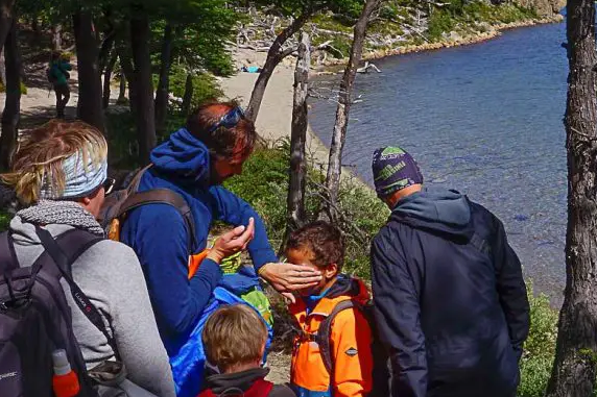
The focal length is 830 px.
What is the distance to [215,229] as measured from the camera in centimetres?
1134

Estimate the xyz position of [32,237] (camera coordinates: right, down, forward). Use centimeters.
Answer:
(-69, 10, 224)

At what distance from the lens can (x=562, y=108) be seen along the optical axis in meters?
29.4

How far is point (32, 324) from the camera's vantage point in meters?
2.08

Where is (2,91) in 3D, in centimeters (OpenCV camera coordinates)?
(-904, -332, 2633)

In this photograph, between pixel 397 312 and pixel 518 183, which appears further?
pixel 518 183

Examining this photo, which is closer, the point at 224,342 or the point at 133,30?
the point at 224,342

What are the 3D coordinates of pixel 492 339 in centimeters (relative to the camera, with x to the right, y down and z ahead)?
(78, 57, 331)

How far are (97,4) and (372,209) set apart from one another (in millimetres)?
5280

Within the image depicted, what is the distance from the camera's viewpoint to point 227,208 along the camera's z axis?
356 cm

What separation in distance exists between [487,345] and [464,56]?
47.7 meters

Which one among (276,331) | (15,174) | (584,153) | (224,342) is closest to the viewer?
(15,174)

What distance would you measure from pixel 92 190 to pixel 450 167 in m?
19.0

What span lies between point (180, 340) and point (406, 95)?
104 feet

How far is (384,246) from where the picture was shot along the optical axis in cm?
324

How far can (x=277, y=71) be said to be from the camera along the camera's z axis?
41.0 meters

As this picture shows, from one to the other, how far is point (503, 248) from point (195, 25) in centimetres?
1325

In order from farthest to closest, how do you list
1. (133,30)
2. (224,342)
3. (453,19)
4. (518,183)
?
(453,19), (518,183), (133,30), (224,342)

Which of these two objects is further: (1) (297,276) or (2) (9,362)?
(1) (297,276)

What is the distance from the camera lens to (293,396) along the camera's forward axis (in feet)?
9.92

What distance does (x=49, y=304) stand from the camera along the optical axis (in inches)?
83.6

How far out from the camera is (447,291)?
10.6ft

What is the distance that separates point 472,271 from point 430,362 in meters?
0.40
